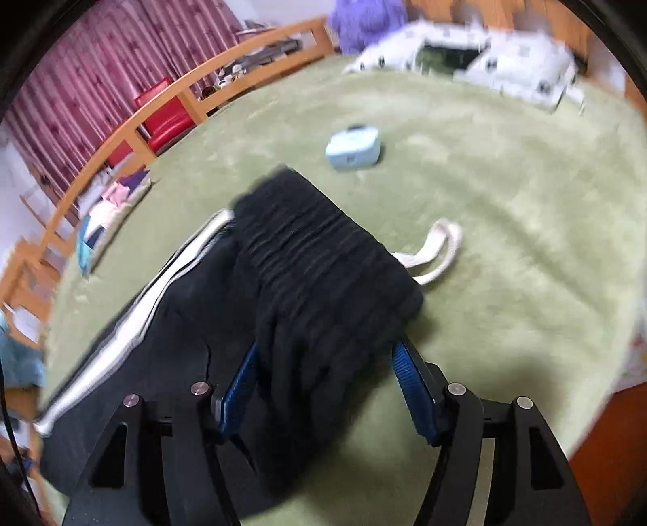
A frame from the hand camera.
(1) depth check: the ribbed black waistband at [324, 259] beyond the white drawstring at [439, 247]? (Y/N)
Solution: N
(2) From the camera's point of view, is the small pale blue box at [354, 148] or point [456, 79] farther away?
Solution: Point [456, 79]
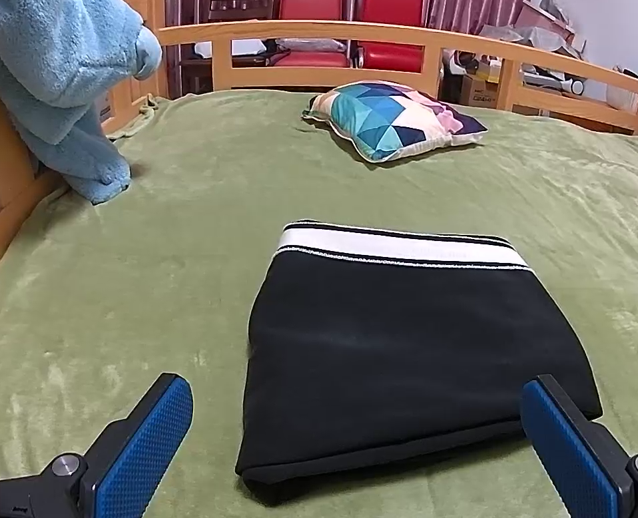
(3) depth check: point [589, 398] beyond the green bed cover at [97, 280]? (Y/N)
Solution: N
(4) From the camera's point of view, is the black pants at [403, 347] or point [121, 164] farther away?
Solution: Point [121, 164]
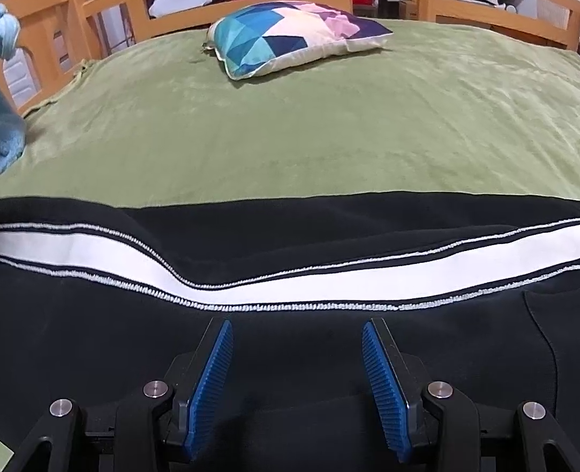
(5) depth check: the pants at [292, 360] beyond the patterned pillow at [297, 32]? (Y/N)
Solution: N
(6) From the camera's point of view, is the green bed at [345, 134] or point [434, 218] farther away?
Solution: The green bed at [345, 134]
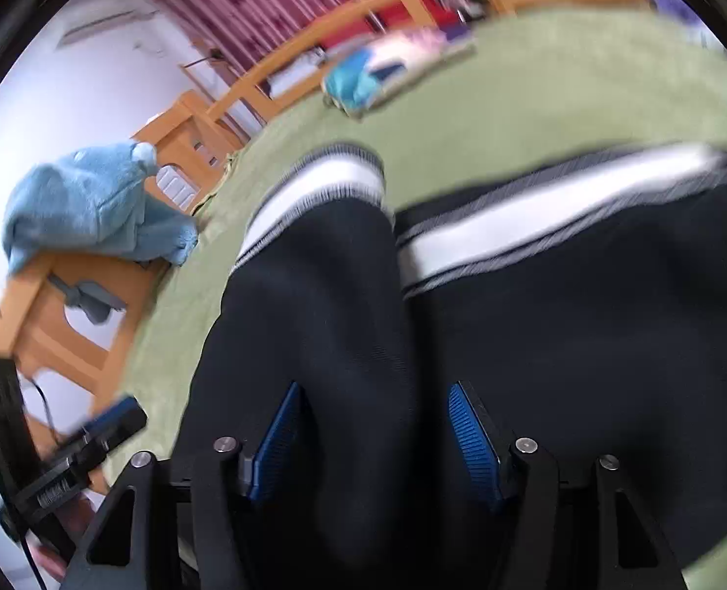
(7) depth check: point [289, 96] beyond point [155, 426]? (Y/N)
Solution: Y
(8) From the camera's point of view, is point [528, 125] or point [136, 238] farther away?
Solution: Point [136, 238]
